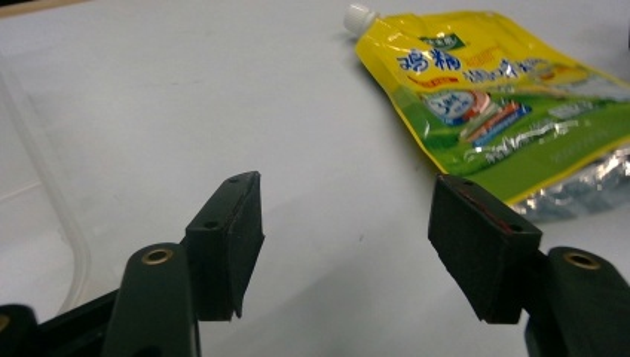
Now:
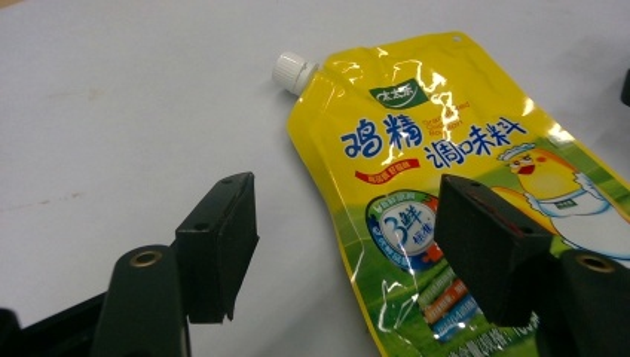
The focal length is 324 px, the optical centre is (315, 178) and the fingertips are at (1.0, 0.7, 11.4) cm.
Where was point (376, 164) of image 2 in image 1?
[423, 76]
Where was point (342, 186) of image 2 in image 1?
[399, 77]
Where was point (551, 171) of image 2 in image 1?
[569, 75]
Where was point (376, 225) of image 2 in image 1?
[425, 101]
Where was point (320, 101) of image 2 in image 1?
[381, 36]
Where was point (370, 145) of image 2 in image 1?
[419, 64]
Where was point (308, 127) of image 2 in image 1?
[371, 48]
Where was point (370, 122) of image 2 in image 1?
[419, 52]
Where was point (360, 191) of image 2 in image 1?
[412, 85]
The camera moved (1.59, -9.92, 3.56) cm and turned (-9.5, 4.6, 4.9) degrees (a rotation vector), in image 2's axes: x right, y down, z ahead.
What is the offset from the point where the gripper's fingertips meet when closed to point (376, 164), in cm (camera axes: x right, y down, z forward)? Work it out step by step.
In image 1: (423, 76)
Lens distortion: small
With the camera's turn undone = (423, 76) rotated by (9.5, -4.6, -4.9) degrees = (390, 8)
Shift in y = 8 - 164 = -156 px
Pixels from centre = 8 - 178 = -170 px
Depth = (focal length · move down - pixels from centre · move ahead) / shift = (324 · (-9.92) - (-170) · 3.56) / (-156) = (-3214.08 - (-605.2)) / (-156) = -2608.88 / (-156) = 16.7 cm
Right of the camera = (x - centre x) · depth / focal length = (376 - 315) · 16.7 / 324 = 3.1 cm
Down from the camera = (y - centre y) · depth / focal length = (164 - 178) · 16.7 / 324 = -0.7 cm
From the fingertips = (right, down, depth) - fingertips = (3.1, -0.7, 16.7) - (1.0, 0.7, 11.4) = (2.1, -1.4, 5.3) cm
Between the fingers? no
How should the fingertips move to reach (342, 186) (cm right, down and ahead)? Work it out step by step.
In image 1: (399, 77)
Lens distortion: small
With the camera's turn undone = (399, 77) rotated by (9.5, -4.6, -4.9) degrees = (365, 10)
Shift in y = 10 - 186 = -176 px
Pixels from centre = 10 - 178 = -168 px
Depth = (focal length · move down - pixels from centre · move ahead) / shift = (324 · (-9.92) - (-168) · 3.56) / (-176) = (-3214.08 - (-598.08)) / (-176) = -2616 / (-176) = 14.9 cm
Right of the camera = (x - centre x) · depth / focal length = (342 - 315) · 14.9 / 324 = 1.2 cm
Down from the camera = (y - centre y) · depth / focal length = (186 - 178) · 14.9 / 324 = 0.4 cm
From the fingertips = (right, down, depth) - fingertips = (1.2, 0.4, 14.9) - (1.0, 0.7, 11.4) = (0.2, -0.3, 3.5) cm
Between the fingers? no
